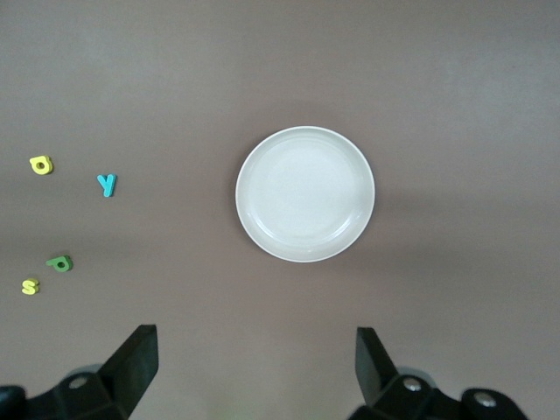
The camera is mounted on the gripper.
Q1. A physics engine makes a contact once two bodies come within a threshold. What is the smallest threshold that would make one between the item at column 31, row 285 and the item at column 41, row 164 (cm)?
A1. 17

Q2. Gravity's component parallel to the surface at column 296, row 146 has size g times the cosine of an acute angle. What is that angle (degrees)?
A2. 75

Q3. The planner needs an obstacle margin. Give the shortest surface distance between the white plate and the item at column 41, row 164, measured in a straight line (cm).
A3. 27

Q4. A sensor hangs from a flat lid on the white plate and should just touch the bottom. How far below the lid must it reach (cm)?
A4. 2

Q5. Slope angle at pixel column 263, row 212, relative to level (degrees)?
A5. 10

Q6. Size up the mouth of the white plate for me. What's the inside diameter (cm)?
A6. 19

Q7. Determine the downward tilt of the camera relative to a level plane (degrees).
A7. 75

